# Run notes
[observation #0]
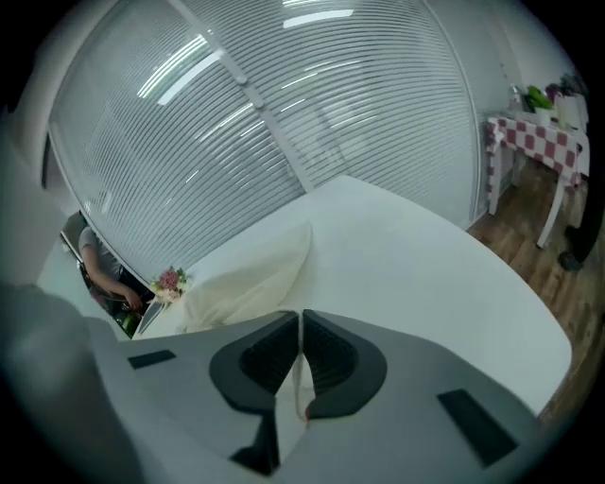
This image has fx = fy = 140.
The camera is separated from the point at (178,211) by 45 centimeters.
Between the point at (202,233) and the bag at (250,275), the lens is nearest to the bag at (250,275).
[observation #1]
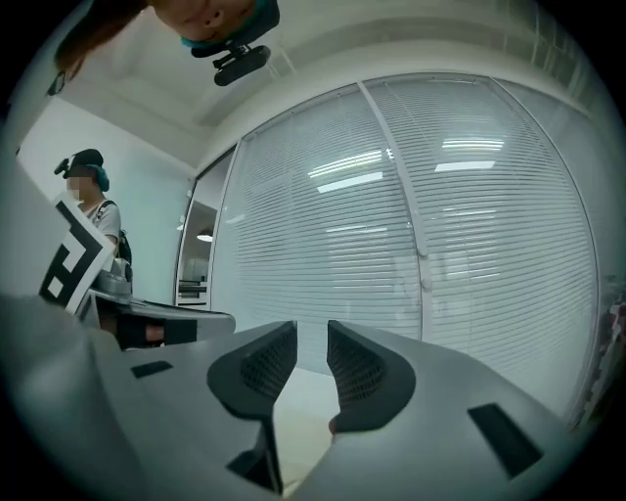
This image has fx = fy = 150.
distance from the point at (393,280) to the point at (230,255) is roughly 83 centimeters
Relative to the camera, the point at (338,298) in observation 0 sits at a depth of 15 centimeters.
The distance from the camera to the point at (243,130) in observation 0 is 36 centimeters.
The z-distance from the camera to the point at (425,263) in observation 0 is 12 centimeters.
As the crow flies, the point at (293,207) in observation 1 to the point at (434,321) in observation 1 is 69 centimeters.
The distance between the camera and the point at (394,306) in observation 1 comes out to 41 centimeters.
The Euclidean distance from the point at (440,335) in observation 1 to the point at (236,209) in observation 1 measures 116 centimeters.
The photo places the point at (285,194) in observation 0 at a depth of 49 centimeters.
